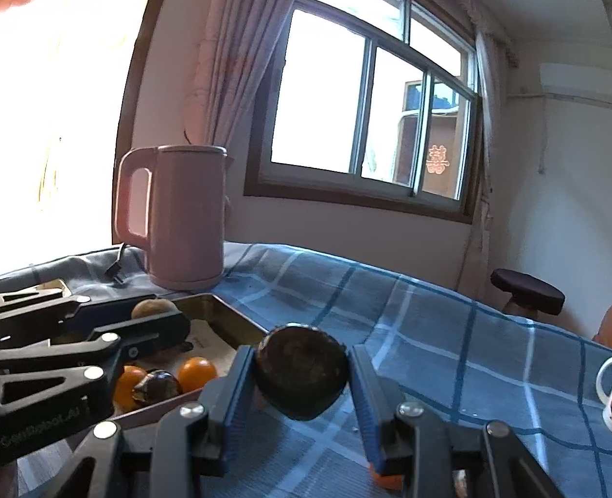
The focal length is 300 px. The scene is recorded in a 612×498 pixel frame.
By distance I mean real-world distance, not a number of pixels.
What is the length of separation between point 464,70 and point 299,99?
1.710 metres

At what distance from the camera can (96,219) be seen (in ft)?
3.359

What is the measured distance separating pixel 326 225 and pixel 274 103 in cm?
64.2

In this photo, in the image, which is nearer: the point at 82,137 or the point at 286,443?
the point at 286,443

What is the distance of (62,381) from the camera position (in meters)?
0.066

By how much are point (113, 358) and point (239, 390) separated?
0.056 m

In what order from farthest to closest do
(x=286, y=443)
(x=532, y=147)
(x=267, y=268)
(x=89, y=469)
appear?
(x=532, y=147), (x=267, y=268), (x=286, y=443), (x=89, y=469)

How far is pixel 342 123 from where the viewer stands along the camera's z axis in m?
1.494

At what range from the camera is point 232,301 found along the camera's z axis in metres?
0.406

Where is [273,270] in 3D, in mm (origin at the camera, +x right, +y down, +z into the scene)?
(-54, 36, 500)

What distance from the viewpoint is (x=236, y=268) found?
0.530 m

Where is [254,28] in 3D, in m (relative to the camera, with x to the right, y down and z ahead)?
(-0.189, -0.865, 0.914)

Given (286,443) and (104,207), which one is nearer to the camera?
(286,443)

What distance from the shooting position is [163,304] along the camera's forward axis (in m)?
0.143

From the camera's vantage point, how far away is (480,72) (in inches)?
68.97

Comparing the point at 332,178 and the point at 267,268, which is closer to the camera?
the point at 267,268

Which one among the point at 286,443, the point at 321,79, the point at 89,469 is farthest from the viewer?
the point at 321,79

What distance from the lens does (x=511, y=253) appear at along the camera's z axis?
2107 millimetres

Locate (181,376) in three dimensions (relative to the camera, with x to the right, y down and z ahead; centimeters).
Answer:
(-10.4, 10.4, 21.4)

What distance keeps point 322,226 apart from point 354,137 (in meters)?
0.537

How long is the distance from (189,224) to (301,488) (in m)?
0.387

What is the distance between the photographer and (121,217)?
413mm

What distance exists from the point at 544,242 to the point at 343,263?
229.8 centimetres
